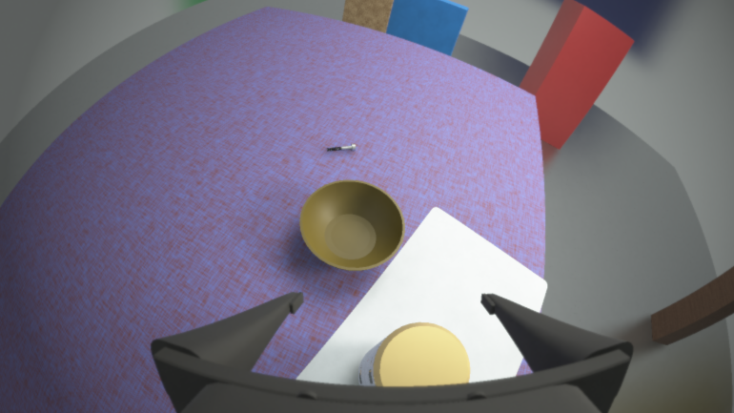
fingers to the bolt forward along the approach axis	308mm.
left or right from the jaws to the bowl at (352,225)	Left.
the can up/down from approach axis (gripper frame)	Down 66mm.
